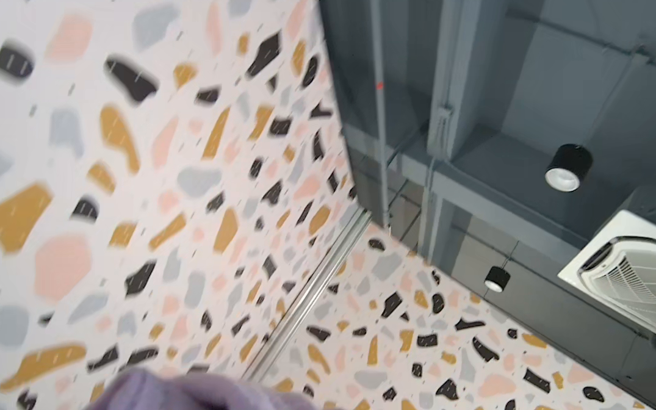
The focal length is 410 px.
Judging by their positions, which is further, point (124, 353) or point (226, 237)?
point (226, 237)

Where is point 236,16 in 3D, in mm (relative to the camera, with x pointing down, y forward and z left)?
(-161, 405, 85)

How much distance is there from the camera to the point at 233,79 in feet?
1.425

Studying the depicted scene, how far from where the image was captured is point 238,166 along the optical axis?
50.2cm

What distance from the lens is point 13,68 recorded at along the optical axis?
27.0cm

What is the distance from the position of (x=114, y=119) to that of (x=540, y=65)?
8.733 ft

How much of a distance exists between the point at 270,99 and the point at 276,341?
1.544 feet

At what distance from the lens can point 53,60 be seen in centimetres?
28.8

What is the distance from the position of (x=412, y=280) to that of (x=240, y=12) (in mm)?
590

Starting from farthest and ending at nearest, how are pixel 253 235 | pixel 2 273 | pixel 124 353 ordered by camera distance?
pixel 253 235 > pixel 124 353 > pixel 2 273

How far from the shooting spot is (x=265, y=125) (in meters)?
0.511

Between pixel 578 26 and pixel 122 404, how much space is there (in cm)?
263.3

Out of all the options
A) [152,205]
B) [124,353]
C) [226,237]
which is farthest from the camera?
[226,237]

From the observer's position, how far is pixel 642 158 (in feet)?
7.744

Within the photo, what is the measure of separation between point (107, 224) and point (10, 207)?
82mm

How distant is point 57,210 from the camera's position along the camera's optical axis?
33.1cm

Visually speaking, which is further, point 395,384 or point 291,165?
point 395,384

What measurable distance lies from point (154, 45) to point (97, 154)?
0.093 meters

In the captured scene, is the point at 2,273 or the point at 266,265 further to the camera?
the point at 266,265

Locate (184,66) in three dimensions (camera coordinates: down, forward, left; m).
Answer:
(-0.111, 0.378, 0.125)

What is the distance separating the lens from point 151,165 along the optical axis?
0.392m

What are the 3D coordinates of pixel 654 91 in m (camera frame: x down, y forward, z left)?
(-0.530, 2.093, -1.662)

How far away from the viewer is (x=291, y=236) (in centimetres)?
69.5
